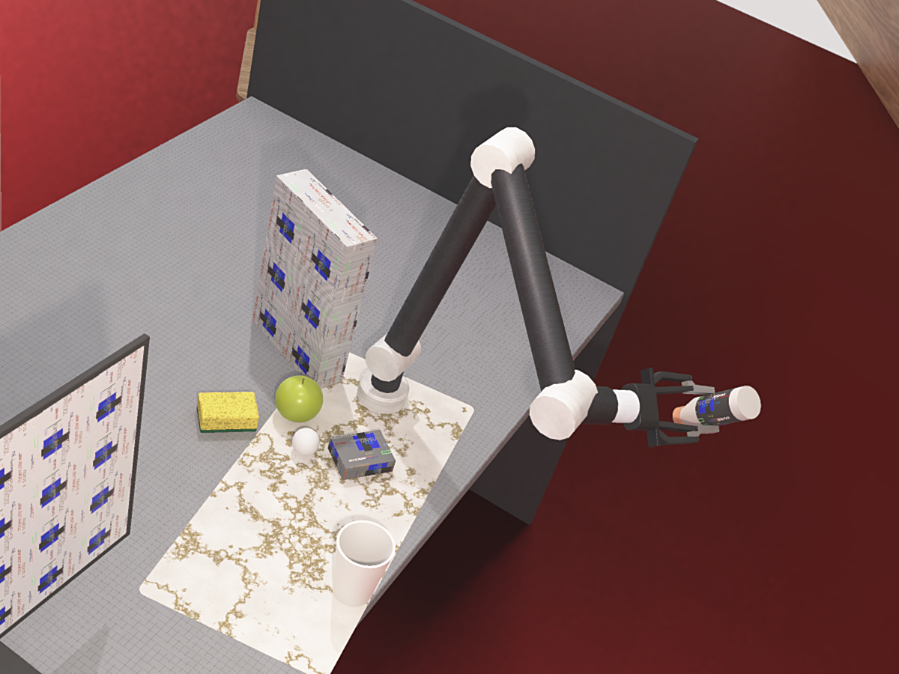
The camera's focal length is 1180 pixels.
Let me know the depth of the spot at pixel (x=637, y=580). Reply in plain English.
9.2 feet, roughly.
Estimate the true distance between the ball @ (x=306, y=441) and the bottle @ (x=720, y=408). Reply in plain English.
Best guess: 2.1 feet.
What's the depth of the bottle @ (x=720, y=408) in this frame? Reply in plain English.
5.3 feet.
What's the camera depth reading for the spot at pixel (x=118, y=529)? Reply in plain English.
I'd estimate 4.9 feet.
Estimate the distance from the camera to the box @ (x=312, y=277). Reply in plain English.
Looks like 6.1 feet.
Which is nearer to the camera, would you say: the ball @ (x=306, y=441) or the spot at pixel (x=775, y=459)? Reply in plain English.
That would be the ball @ (x=306, y=441).
